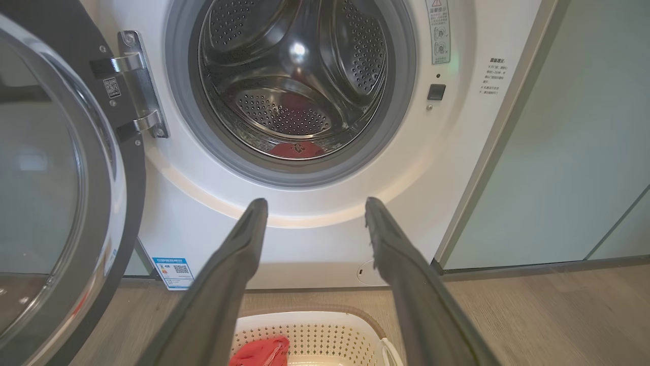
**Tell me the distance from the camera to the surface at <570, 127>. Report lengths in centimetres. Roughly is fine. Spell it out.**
thirty-nine centimetres

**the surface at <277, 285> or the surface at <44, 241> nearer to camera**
the surface at <44, 241>

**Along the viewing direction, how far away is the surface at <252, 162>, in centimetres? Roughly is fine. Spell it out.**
forty-one centimetres

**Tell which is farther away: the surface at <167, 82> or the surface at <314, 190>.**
the surface at <314, 190>

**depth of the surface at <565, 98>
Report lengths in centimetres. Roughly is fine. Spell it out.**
thirty-six centimetres

